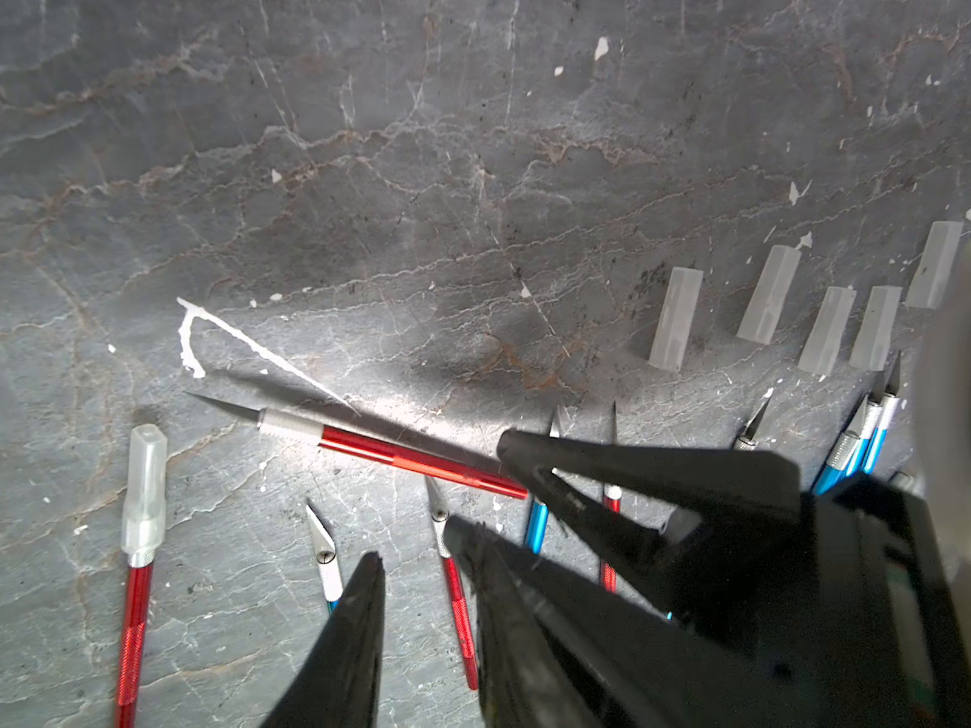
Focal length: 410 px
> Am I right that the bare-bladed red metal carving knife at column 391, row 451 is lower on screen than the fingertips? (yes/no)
No.
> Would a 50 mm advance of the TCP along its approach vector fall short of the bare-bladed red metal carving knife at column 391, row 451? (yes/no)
Yes.
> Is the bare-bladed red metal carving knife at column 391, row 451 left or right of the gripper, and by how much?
Left 15 mm.
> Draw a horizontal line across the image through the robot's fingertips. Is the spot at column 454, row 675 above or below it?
Below.
